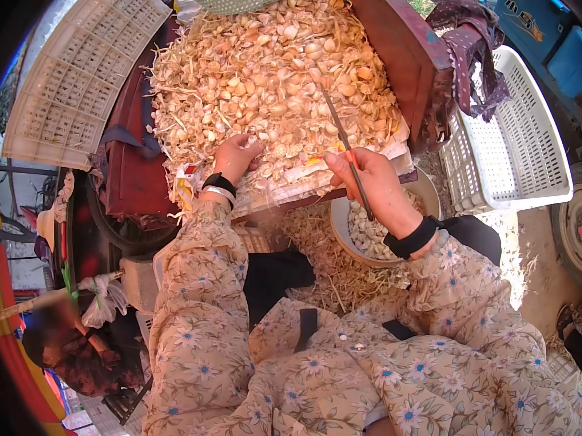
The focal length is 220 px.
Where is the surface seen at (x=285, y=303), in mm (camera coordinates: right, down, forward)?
(-13, 165, 410)

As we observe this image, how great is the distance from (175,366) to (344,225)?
1.998 feet

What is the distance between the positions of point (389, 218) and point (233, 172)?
0.251 metres

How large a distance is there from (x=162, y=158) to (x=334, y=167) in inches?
16.68

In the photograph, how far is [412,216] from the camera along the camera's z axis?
22.5 cm

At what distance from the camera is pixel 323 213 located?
2.393 feet

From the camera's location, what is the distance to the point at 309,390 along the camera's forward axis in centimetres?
17.1

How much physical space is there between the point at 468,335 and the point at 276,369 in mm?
233

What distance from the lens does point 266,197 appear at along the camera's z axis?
1.340 feet

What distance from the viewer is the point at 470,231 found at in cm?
26.1

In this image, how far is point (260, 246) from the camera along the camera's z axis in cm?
77.8

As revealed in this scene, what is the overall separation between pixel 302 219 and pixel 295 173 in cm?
37.1

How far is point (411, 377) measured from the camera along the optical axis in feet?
0.515

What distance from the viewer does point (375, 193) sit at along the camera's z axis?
0.233 m

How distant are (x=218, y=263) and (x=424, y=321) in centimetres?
29.8

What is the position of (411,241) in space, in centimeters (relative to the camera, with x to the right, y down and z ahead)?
(13.6, 2.7, 22.6)

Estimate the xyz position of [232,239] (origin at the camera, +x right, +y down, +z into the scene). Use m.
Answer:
(-0.082, 0.030, 0.308)

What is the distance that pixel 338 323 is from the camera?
325mm
